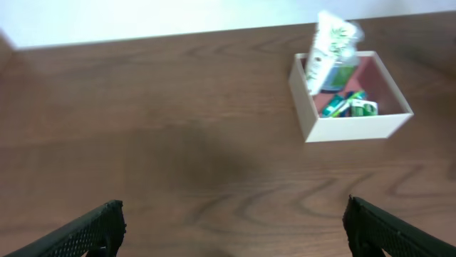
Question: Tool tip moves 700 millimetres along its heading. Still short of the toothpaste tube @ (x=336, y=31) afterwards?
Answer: No.

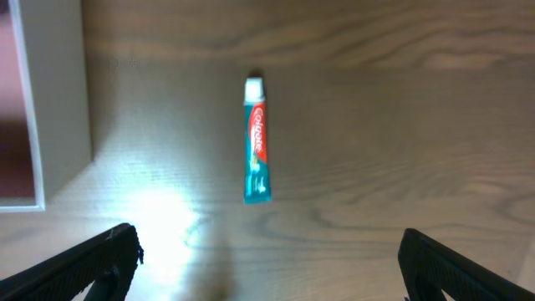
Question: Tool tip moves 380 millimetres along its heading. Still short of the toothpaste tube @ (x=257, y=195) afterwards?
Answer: No.

